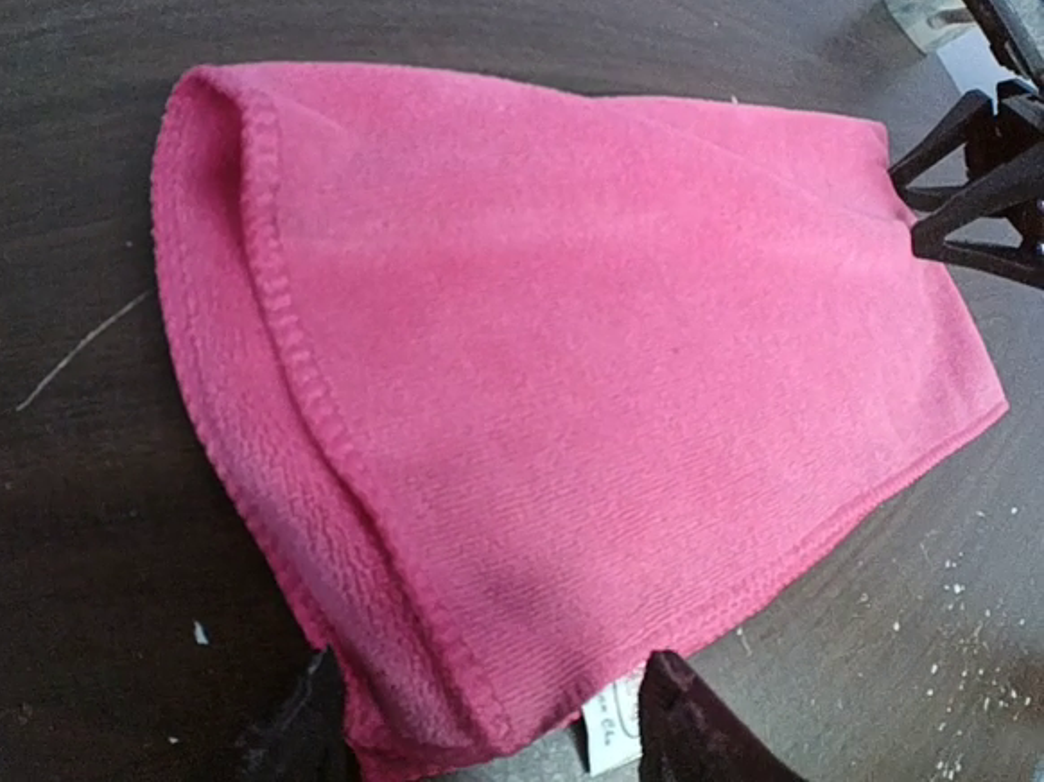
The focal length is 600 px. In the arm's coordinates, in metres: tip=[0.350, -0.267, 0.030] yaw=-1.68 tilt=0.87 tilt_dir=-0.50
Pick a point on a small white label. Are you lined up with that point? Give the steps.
Small white label: pixel (610, 711)
Spot straight below the gripper: (490, 682)
Offset right in the image ≈ 0.037 m
Offset up in the image ≈ -0.012 m
Image right, in the arm's axes = (cos(yaw), sin(yaw)) = (cos(-1.68), sin(-1.68)) = (-0.109, -0.994)
Image up, in the arm's axes = (-sin(yaw), cos(yaw)) = (0.994, -0.109)
Move = offset right × image right + offset up × image up = 0.037 × (-0.109, -0.994) + (-0.012) × (0.994, -0.109) = (-0.016, -0.035) m
New position = tip + move = (0.350, -0.267) + (-0.016, -0.035) = (0.334, -0.302) m
Length of the move = √((-0.016)² + (-0.035)²) = 0.038 m
Lined up (within 0.02 m)? 0.038 ≥ 0.02, so no
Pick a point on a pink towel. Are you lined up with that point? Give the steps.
Pink towel: pixel (551, 370)
Spot straight below the gripper: (490, 682)
Offset right in the image ≈ 0.014 m
Offset up in the image ≈ 0.061 m
Image right, in the arm's axes = (cos(yaw), sin(yaw)) = (cos(-1.68), sin(-1.68)) = (-0.109, -0.994)
Image up, in the arm's axes = (-sin(yaw), cos(yaw)) = (0.994, -0.109)
Move = offset right × image right + offset up × image up = 0.014 × (-0.109, -0.994) + 0.061 × (0.994, -0.109) = (0.059, -0.021) m
New position = tip + move = (0.350, -0.267) + (0.059, -0.021) = (0.409, -0.288) m
Length of the move = √(0.059² + (-0.021)²) = 0.063 m
Lined up (within 0.02 m)? 0.063 ≥ 0.02, so no
